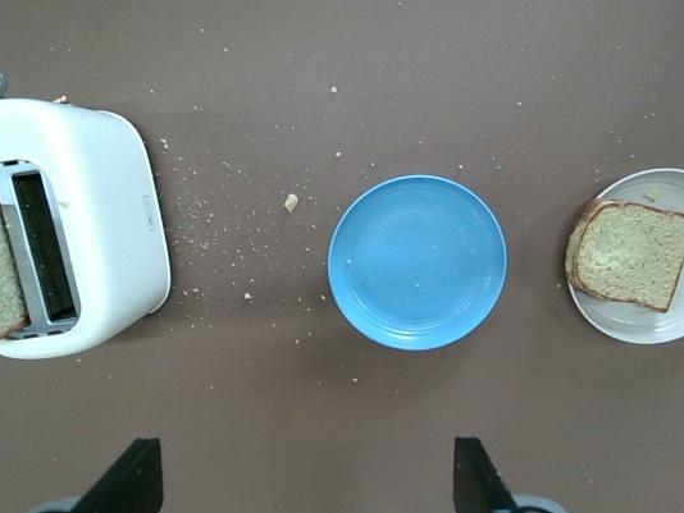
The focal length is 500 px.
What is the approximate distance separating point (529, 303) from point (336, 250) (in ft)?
0.772

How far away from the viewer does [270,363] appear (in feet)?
1.958

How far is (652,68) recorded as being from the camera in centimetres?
53.1

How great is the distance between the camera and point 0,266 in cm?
41.0

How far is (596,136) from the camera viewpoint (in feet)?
1.787

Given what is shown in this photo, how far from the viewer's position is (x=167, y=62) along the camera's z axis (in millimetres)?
539

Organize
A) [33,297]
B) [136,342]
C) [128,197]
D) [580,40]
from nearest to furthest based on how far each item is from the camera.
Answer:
[33,297] < [128,197] < [580,40] < [136,342]

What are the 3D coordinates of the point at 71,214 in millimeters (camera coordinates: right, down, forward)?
(-224, -35, 407)

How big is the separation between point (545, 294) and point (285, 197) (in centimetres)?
32.1

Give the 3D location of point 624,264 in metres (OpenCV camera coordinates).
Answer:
(0.306, 0.008, 0.535)

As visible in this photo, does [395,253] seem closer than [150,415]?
Yes

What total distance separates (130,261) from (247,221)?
0.472 feet

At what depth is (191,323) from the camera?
590 millimetres

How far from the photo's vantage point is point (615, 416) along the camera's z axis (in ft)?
1.965

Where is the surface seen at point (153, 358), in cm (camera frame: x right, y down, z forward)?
(-22.9, 12.4, 59.8)

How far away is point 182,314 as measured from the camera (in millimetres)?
588

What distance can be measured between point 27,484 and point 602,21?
0.879 meters

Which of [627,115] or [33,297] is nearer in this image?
[33,297]

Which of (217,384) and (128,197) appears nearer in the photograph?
(128,197)

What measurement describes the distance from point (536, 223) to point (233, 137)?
353 millimetres

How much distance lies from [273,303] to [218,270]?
0.075 metres

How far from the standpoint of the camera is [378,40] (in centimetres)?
53.2

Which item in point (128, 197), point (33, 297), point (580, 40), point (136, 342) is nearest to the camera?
point (33, 297)
